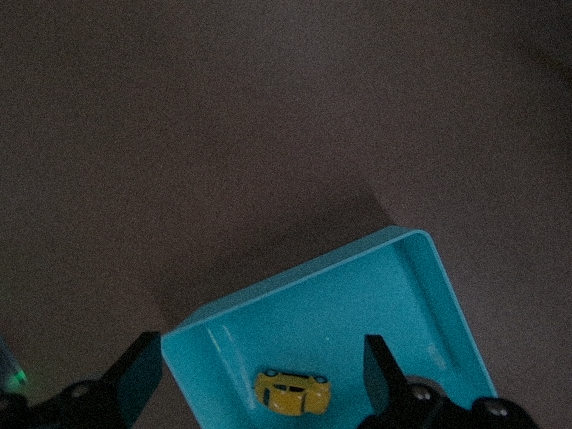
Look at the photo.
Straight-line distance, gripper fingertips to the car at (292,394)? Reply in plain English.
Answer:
33.9 cm, roughly.
